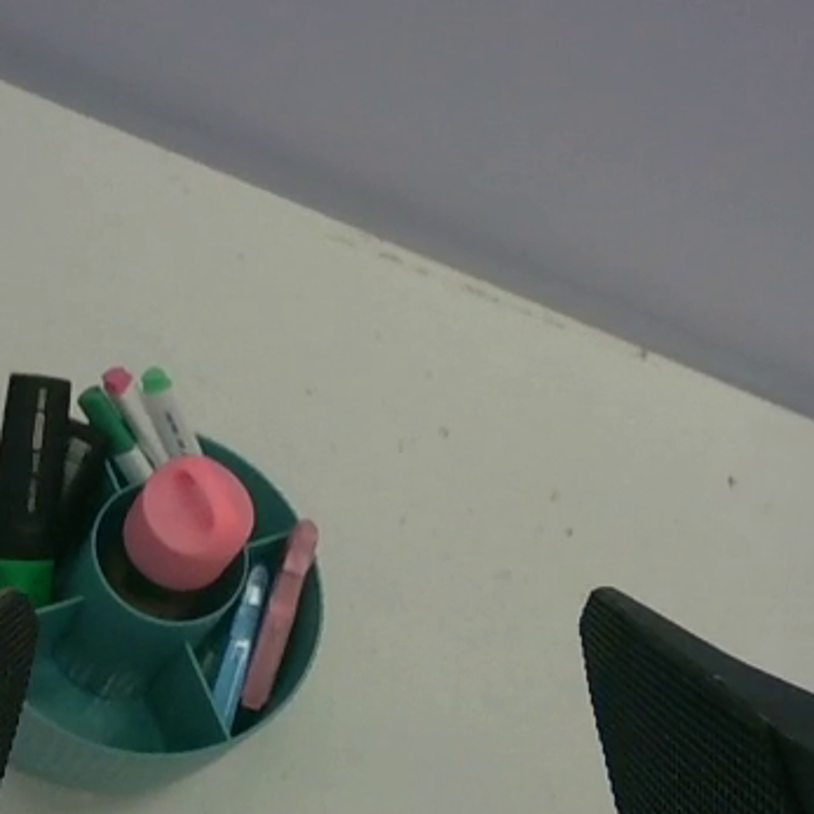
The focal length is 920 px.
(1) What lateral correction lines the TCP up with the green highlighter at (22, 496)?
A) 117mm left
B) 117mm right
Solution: A
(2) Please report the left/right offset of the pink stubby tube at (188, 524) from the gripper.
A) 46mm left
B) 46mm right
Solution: A
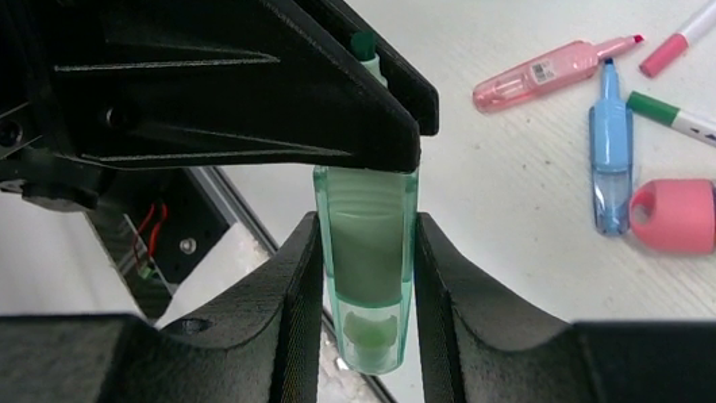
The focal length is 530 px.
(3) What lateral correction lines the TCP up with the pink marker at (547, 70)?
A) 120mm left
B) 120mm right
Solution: B
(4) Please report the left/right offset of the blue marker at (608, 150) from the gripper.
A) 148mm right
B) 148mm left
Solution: A
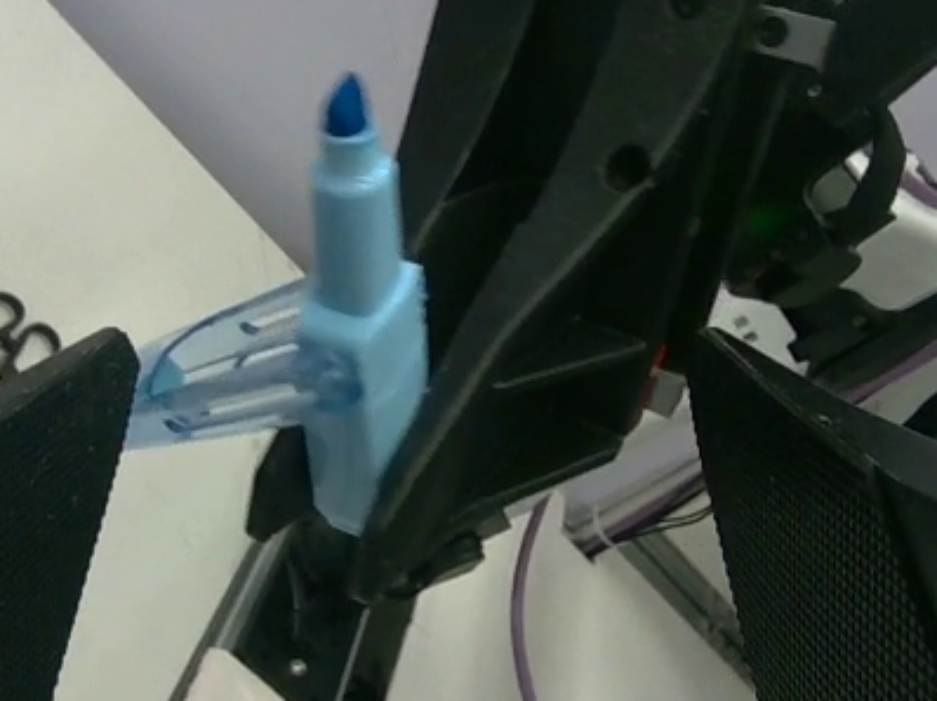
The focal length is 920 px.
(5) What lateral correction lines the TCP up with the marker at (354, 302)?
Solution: 4mm left
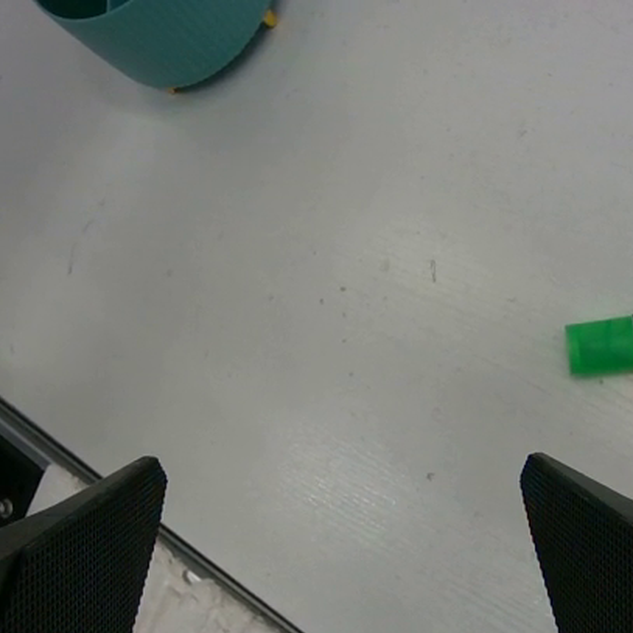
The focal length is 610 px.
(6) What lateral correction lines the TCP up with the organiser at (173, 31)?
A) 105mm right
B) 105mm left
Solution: B
